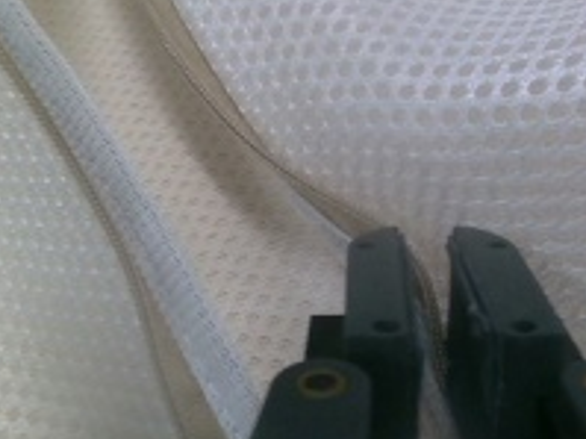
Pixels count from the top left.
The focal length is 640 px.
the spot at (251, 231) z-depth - 0.10 metres
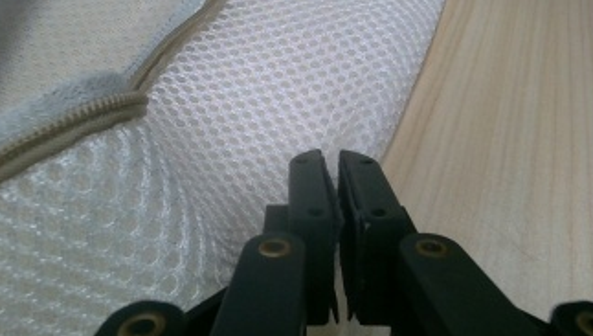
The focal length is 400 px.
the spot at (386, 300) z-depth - 0.08 metres
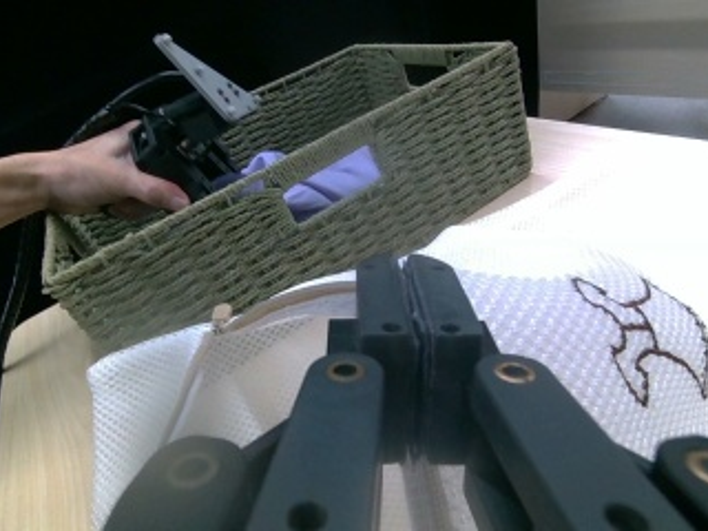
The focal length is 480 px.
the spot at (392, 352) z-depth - 0.08 metres
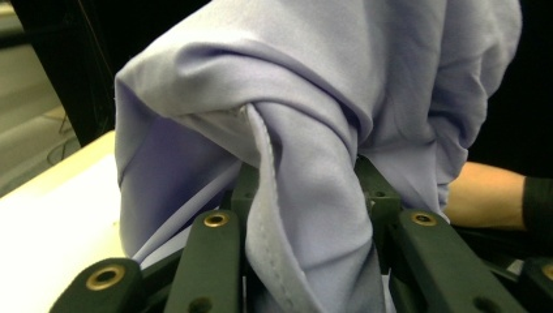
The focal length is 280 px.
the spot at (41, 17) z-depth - 0.99 metres
